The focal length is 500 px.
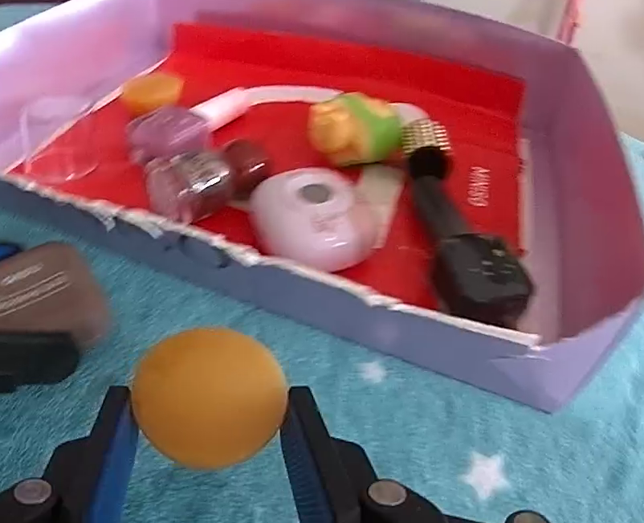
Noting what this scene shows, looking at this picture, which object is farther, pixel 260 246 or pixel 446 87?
pixel 446 87

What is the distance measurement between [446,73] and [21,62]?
0.262 metres

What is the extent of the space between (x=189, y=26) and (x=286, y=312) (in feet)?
0.834

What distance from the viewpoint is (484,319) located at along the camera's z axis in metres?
0.170

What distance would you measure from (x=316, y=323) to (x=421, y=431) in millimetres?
52

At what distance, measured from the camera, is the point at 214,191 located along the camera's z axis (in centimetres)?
19.4

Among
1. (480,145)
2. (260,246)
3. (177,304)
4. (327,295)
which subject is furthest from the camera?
(480,145)

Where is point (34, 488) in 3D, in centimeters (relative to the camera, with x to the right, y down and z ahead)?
(-4.6, 3.9, 6.6)

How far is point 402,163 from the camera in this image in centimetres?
25.0

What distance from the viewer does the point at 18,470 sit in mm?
120

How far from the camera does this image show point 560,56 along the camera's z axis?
26.6 cm

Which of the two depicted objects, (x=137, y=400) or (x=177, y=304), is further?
(x=177, y=304)

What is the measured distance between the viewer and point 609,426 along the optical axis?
0.156m

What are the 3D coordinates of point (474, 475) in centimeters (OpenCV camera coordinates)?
(5.1, 6.5, 14.0)

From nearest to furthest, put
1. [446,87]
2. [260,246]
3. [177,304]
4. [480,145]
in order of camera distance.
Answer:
[177,304], [260,246], [480,145], [446,87]

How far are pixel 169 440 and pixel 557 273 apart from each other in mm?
180

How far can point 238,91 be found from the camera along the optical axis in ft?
0.884

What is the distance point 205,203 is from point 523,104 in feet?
0.729

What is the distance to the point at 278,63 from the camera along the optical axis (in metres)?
0.321

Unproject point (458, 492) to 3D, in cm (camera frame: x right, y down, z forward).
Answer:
(4.5, 6.9, 13.6)

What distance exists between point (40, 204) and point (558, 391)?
202 millimetres

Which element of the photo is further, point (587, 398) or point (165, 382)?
point (587, 398)

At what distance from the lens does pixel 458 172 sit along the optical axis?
25.4cm
